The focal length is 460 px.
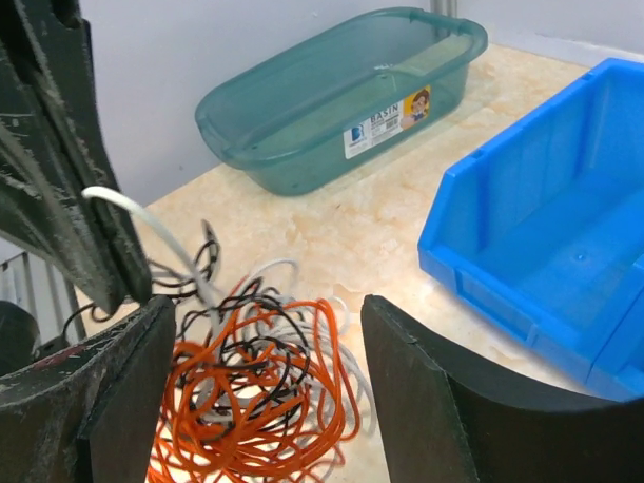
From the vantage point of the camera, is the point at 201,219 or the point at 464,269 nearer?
the point at 464,269

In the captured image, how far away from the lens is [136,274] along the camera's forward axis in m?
0.122

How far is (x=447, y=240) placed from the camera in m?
0.396

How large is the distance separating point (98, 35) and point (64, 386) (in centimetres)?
59.2

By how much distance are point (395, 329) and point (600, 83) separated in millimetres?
411

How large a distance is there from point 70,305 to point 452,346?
1.753 feet

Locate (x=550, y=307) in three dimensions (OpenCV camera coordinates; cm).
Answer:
(18.5, 5.4, 38.6)

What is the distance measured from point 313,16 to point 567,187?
1.436 feet

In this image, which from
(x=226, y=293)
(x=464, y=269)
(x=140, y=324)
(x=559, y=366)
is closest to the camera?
(x=140, y=324)

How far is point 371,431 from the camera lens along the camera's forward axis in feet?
1.143

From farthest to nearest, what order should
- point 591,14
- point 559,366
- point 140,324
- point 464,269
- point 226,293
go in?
point 591,14
point 226,293
point 464,269
point 559,366
point 140,324

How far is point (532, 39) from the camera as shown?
0.702m

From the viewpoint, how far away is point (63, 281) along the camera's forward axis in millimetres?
555

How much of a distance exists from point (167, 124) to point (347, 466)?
0.513 metres

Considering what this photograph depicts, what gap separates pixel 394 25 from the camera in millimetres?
703

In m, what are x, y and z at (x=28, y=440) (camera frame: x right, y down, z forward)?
(-0.040, 0.027, 0.058)

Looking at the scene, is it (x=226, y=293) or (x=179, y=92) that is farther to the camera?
(x=179, y=92)

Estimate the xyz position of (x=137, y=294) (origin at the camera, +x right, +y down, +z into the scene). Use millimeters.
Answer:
(-52, 15, 123)

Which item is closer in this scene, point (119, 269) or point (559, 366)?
point (119, 269)

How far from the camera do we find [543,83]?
61.9 cm

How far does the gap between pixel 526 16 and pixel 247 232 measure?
53.2 cm

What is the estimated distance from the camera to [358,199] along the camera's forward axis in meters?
0.537

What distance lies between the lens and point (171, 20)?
57.7 cm
